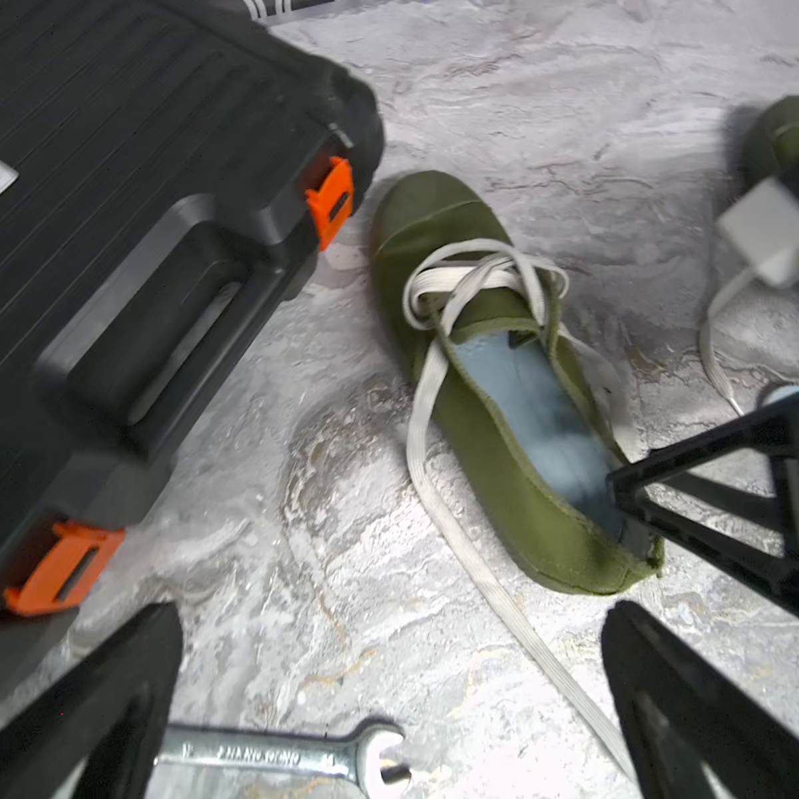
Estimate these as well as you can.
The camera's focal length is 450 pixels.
depth at the orange latch @ (65,575) (cm) ... 19.6
L/R of the orange latch @ (65,575) w.r.t. gripper ... left
required lateral move for the insole @ (571,459) ... right
end effector lateral offset to the green shoe @ (562,506) (cm) ... right 8.5
the green shoe @ (562,506) forward separation from fingertips along the gripper's pointing direction (cm) ... 11.2
end effector approach distance the insole @ (571,459) (cm) ... 13.5
